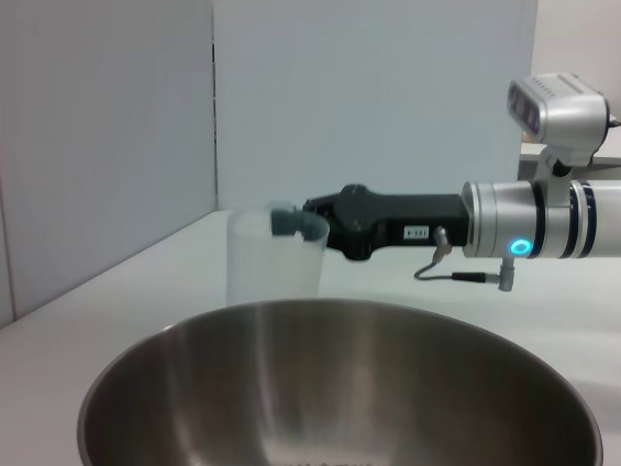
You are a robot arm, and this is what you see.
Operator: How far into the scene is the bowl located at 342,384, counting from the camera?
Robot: I'd estimate 40.7 cm.
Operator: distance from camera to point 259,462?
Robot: Depth: 38.3 cm.
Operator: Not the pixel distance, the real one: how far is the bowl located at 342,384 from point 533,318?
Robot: About 26.5 cm.
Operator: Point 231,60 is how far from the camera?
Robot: Approximately 85.8 cm.
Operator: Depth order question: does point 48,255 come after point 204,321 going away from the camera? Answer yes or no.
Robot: Yes.
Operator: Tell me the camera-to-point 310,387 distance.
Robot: Close to 40.6 cm.
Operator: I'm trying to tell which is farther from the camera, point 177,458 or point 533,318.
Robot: Point 533,318 lies farther out.
